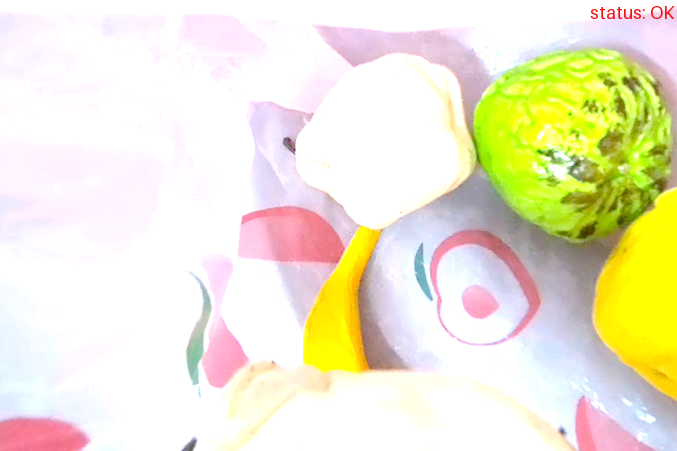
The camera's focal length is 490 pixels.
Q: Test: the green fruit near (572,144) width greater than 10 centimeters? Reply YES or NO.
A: NO.
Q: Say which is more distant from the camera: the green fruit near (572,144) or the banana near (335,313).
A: The banana.
